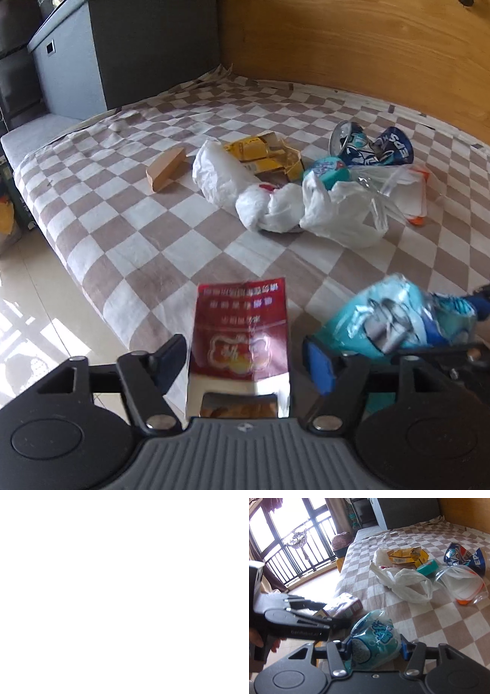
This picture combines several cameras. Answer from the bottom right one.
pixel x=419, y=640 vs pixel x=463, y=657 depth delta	3.8 inches
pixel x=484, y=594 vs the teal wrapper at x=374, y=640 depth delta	1.8 inches
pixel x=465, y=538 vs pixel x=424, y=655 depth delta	11.0 inches
